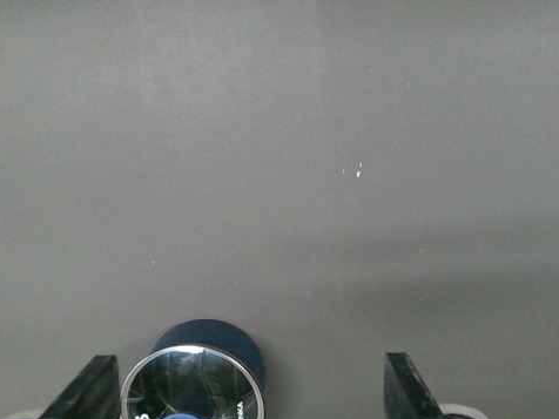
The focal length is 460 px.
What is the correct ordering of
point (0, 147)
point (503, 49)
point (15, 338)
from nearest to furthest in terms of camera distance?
point (503, 49) < point (0, 147) < point (15, 338)

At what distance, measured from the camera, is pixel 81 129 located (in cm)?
56.4

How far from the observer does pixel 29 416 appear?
0.634 metres

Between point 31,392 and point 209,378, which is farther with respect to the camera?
point 31,392

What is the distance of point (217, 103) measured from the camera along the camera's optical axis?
55.3 cm

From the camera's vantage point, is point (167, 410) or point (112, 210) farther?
point (112, 210)

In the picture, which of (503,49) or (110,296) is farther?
(110,296)

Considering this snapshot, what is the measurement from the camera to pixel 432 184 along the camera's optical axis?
560mm

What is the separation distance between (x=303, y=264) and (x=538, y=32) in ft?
1.287

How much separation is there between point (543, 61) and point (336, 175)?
0.276m

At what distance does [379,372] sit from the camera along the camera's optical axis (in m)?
0.605

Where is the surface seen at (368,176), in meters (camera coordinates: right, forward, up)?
(0.109, 0.562, 0.040)

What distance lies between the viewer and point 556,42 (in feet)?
1.728

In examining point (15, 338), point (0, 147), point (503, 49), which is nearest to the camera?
point (503, 49)

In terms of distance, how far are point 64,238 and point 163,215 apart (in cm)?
13.7

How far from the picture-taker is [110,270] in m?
0.594

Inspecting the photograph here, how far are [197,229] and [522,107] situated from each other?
16.66 inches

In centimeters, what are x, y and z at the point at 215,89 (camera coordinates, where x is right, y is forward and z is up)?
(-7.7, 55.0, 14.5)

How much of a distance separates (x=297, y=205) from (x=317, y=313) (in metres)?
0.145

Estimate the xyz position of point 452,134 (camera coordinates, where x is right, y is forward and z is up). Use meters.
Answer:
(0.210, 0.549, 0.091)

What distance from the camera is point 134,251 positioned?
58.9cm

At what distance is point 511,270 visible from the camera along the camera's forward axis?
22.65 inches

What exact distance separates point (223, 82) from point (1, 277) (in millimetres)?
391
